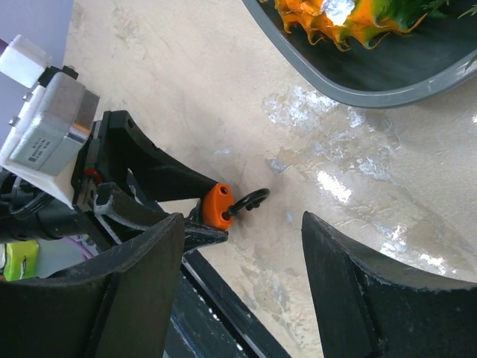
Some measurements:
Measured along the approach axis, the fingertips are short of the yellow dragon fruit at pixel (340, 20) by 0.085 m.
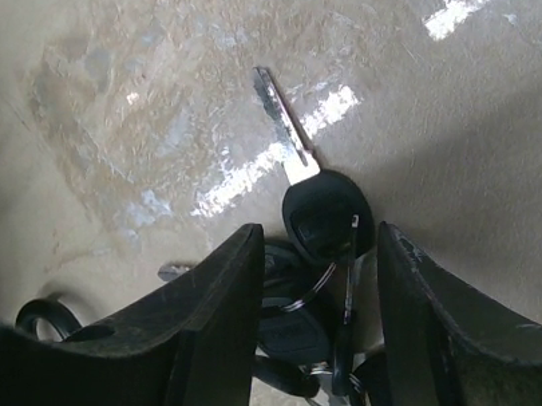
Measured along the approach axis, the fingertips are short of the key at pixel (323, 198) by 0.011 m.
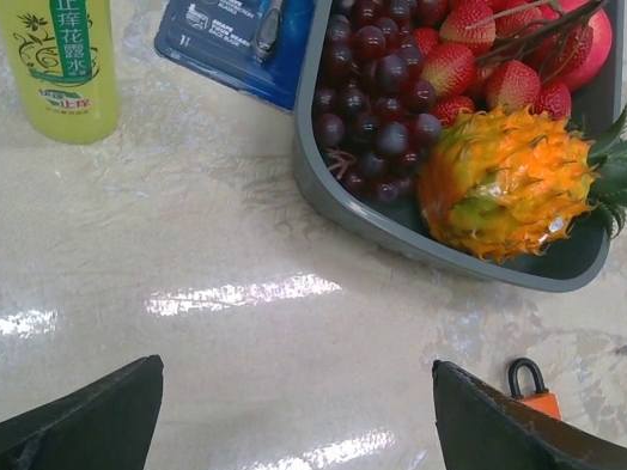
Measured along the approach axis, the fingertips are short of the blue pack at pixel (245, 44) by 0.259 m.
